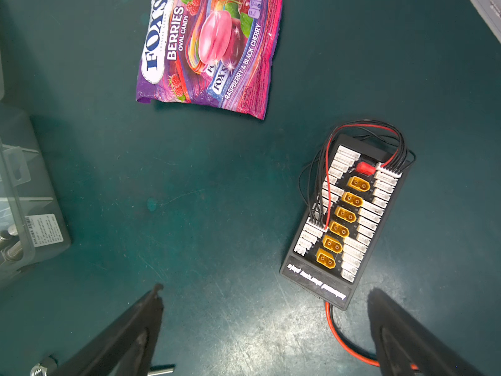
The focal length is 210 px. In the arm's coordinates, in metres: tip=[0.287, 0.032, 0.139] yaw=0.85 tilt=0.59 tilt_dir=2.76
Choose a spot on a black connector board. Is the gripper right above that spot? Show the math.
Black connector board: at (312, 267)
Going straight down, the gripper lands at: (287, 248)
Offset right in the picture ≈ 0.022 m
Offset up in the picture ≈ -0.015 m
Picture right, in the arm's axes = (cos(yaw), sin(yaw)) = (cos(0.85), sin(0.85)) = (0.660, 0.751)
Picture up, in the arm's axes = (-sin(yaw), cos(yaw)) = (-0.751, 0.660)
Move = offset right × picture right + offset up × picture up = 0.022 × (0.660, 0.751) + (-0.015) × (-0.751, 0.660) = (0.026, 0.007) m
Target = tip + move = (0.287, 0.032) + (0.026, 0.007) = (0.313, 0.039) m
Length of the move = √(0.026² + 0.007²) = 0.027 m
Lined up (within 0.02 m)? 0.027 ≥ 0.02, so no
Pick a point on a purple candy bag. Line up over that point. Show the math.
Purple candy bag: at (209, 44)
Going straight down, the gripper lands at: (287, 248)
Offset right in the picture ≈ -0.073 m
Offset up in the picture ≈ 0.189 m
Picture right, in the arm's axes = (cos(yaw), sin(yaw)) = (cos(0.85), sin(0.85)) = (0.660, 0.751)
Picture up, in the arm's axes = (-sin(yaw), cos(yaw)) = (-0.751, 0.660)
Move = offset right × picture right + offset up × picture up = -0.073 × (0.660, 0.751) + 0.189 × (-0.751, 0.660) = (-0.190, 0.070) m
Target = tip + move = (0.287, 0.032) + (-0.190, 0.070) = (0.097, 0.102) m
Length of the move = √((-0.190)² + 0.070²) = 0.202 m
Lined up before moving (within 0.02 m)? 0.202 ≥ 0.02, so no
